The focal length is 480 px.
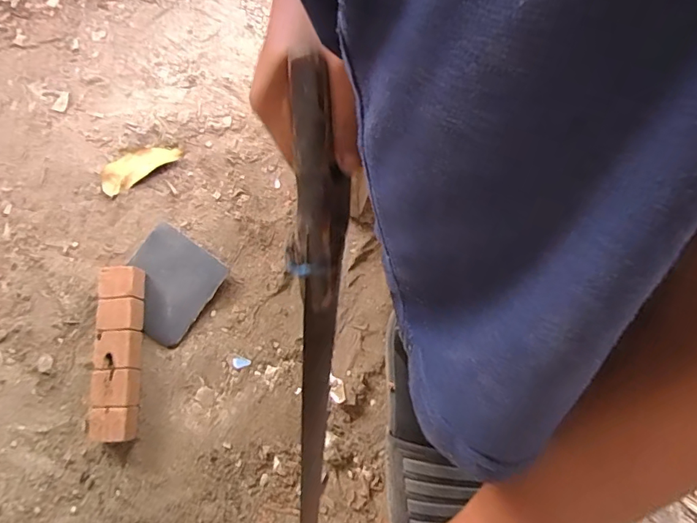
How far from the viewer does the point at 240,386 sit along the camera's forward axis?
1.727 feet

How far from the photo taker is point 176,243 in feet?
1.891

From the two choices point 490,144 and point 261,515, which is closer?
point 490,144

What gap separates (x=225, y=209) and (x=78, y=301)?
0.201 metres

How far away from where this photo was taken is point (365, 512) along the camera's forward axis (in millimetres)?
481

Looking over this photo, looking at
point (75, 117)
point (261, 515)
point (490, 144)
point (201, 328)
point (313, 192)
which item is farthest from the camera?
point (75, 117)

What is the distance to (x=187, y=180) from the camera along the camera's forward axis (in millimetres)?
605

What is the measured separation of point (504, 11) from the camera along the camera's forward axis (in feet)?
0.317

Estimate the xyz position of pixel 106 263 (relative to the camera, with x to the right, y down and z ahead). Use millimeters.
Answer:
(-293, 2, 579)

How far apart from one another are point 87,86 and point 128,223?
0.228 m

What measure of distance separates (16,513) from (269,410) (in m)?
0.274

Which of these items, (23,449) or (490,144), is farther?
(23,449)

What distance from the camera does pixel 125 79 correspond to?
665mm

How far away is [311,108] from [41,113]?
578 mm

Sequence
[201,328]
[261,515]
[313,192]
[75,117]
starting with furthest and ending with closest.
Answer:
[75,117] > [201,328] > [261,515] > [313,192]

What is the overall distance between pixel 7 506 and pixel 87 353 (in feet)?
0.542

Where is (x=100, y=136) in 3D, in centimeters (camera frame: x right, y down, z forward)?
(-32.7, -16.4, 63.1)

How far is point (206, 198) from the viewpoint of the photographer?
0.598 m

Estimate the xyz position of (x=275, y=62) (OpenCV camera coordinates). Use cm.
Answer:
(-3.8, -10.4, 25.1)

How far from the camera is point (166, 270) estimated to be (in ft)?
1.849

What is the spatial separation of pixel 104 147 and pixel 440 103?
61.4 cm

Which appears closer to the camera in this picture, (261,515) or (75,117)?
(261,515)

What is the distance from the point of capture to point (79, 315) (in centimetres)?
56.1
